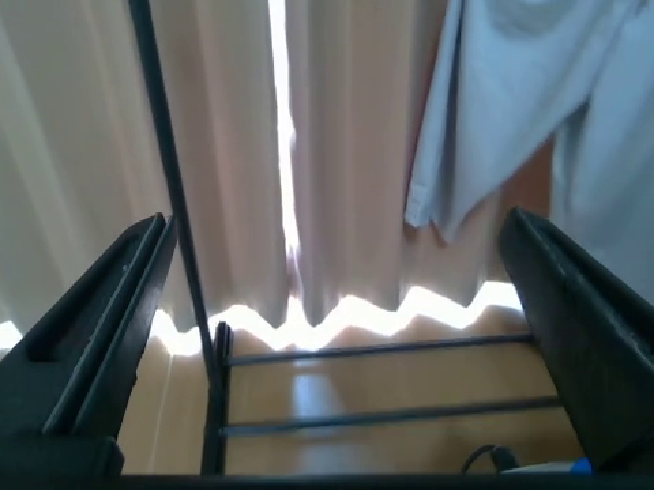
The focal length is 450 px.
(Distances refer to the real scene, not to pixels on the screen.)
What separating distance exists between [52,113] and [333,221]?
0.537m

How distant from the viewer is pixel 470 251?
0.987 meters

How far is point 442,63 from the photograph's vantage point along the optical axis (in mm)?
743

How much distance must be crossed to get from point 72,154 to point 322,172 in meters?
0.443

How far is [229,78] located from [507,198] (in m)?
0.576

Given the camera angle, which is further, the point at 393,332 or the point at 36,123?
the point at 393,332

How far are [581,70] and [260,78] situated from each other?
1.501 feet

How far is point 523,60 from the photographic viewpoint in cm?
66.5

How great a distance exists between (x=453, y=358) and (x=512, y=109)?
1.772 feet

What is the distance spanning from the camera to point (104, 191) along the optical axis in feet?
2.664

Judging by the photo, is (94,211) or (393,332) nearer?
(94,211)

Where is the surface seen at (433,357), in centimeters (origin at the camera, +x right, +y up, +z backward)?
(23.3, -24.5, -98.7)

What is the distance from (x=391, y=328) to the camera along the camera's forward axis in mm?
1052

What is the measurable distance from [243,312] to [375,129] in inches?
20.58

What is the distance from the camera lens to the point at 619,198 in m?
0.628

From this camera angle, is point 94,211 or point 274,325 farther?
point 274,325

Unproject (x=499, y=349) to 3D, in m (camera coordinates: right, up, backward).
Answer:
(0.380, -0.230, -1.002)

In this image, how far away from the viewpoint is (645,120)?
56.8 centimetres

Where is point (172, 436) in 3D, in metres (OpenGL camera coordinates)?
(-0.297, -0.368, -0.840)

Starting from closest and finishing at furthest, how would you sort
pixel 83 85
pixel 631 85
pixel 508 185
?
pixel 631 85
pixel 83 85
pixel 508 185

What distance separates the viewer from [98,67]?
682 millimetres

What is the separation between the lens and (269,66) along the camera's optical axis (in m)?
0.705

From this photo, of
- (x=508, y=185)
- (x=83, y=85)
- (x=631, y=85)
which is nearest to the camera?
(x=631, y=85)
